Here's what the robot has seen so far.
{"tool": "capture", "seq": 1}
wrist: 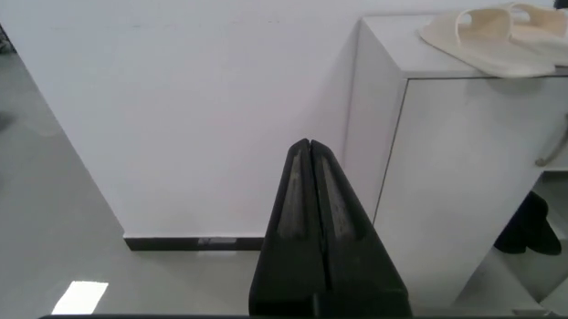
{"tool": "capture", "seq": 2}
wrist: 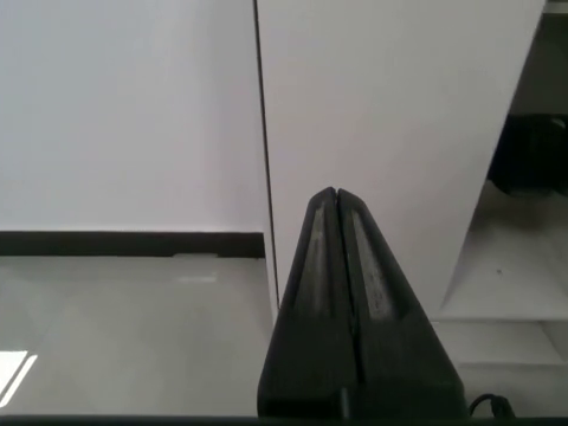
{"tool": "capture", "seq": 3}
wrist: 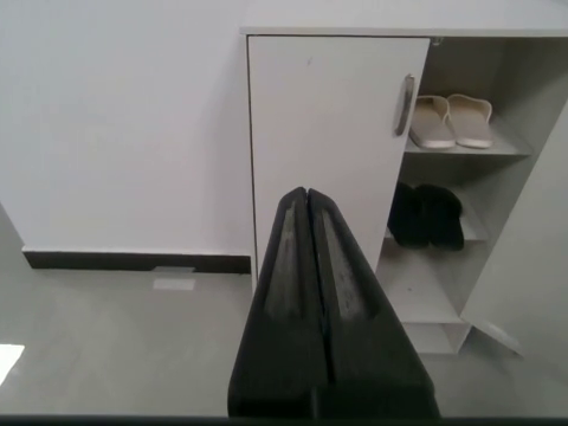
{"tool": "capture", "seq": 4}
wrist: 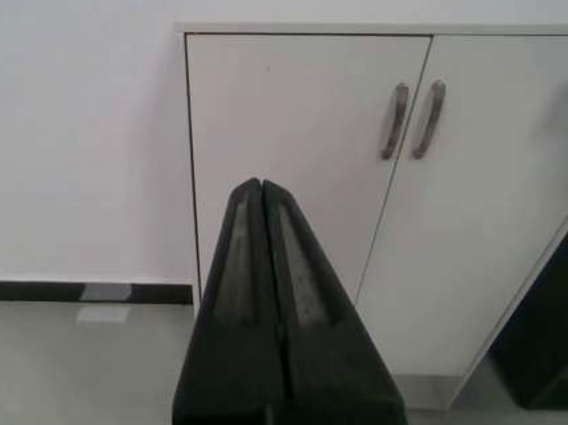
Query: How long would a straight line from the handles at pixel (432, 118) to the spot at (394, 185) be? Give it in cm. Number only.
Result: 8.8
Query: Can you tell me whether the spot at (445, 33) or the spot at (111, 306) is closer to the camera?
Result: spot at (445, 33)
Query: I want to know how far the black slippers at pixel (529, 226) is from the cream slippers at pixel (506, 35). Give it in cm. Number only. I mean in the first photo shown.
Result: 39.0
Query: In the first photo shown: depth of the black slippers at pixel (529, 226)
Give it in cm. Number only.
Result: 54.1
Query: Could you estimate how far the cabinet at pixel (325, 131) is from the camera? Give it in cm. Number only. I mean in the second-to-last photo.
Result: 53.9
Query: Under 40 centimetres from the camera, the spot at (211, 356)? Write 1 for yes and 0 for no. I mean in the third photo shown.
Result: 0
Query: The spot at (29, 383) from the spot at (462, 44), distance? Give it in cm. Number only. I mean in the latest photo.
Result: 86.7
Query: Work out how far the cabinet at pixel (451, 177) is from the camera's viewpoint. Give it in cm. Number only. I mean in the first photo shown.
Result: 36.3
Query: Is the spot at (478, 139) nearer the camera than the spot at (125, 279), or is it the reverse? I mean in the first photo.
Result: spot at (478, 139)
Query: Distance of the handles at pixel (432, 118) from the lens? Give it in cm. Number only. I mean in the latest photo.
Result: 45.7
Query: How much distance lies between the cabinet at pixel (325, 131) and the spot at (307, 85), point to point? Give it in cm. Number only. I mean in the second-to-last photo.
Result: 6.9
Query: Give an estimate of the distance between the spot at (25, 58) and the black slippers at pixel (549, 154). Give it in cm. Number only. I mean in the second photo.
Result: 68.4
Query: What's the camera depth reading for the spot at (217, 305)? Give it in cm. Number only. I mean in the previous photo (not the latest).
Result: 95.2
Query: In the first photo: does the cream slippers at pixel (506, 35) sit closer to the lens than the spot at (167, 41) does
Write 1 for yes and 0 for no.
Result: 1
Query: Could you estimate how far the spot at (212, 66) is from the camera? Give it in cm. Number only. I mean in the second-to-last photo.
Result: 66.7
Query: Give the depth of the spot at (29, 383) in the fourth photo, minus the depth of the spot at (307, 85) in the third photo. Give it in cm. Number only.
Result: 26.2
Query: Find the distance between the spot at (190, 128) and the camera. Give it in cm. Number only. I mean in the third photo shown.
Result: 74.8
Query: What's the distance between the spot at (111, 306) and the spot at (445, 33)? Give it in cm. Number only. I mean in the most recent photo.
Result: 81.3
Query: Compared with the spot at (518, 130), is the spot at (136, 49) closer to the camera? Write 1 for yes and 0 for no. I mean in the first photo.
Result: 0
